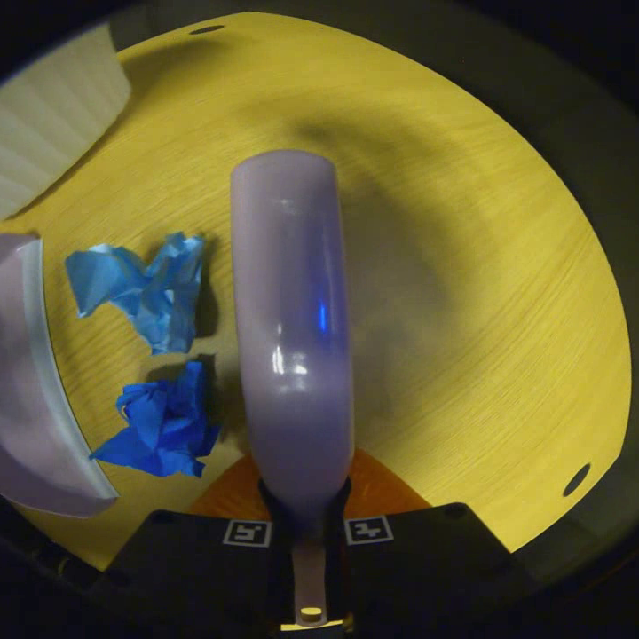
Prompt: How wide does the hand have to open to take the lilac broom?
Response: 3.7 centimeters.

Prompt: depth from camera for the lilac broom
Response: 8.6 centimeters.

